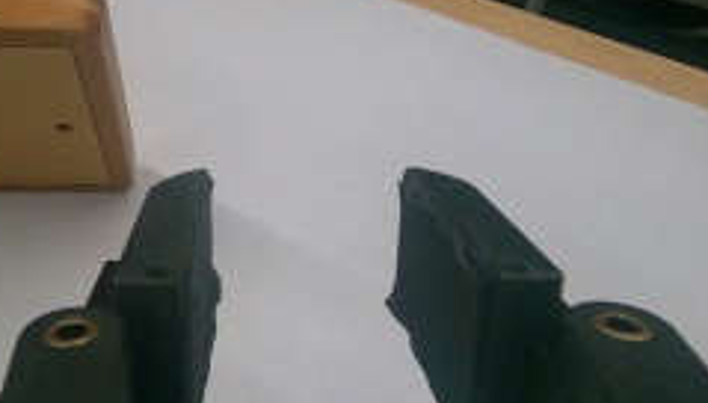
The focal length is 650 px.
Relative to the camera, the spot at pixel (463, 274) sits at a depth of 3.2 in.
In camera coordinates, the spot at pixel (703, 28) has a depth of 77.2 in.
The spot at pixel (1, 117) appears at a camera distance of 8.1 in.
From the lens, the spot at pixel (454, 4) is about 19.6 in away.
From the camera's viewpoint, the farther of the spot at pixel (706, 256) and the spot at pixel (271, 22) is the spot at pixel (271, 22).
